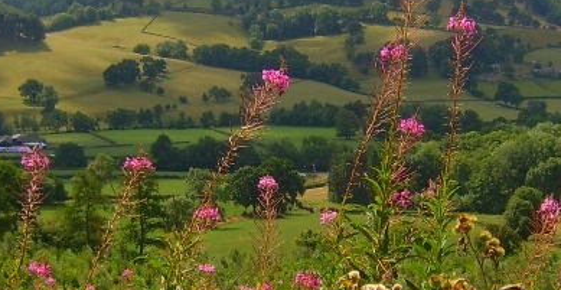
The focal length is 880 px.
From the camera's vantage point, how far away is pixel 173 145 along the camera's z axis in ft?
223

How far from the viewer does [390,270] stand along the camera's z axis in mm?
3200

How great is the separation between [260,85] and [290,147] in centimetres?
4482

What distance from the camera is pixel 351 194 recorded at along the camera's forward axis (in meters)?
4.30

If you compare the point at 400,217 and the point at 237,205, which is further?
the point at 237,205

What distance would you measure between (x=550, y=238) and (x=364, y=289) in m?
2.01

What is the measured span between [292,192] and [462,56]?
2.03 metres

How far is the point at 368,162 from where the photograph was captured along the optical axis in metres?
4.80

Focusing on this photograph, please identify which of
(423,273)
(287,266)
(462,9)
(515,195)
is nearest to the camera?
(423,273)

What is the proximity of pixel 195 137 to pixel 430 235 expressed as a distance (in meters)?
70.9

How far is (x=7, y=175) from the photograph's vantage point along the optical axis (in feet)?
124

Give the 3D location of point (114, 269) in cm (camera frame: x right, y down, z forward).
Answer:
(-409, 306, 2181)

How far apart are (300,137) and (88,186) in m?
33.6

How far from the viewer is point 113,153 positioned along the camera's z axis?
71.7 metres

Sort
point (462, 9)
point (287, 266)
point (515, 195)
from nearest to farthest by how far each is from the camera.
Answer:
point (462, 9)
point (287, 266)
point (515, 195)

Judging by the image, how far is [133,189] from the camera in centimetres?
347

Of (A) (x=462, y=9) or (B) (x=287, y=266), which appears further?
(B) (x=287, y=266)

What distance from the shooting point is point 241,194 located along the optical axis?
5.69 metres

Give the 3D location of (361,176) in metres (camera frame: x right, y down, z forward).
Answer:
(0.37, 0.15, 4.04)

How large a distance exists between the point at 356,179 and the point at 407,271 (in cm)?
51

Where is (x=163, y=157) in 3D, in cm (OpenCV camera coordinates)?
(-817, 91, 6189)

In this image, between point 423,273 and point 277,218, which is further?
point 277,218

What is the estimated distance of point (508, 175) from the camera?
124ft
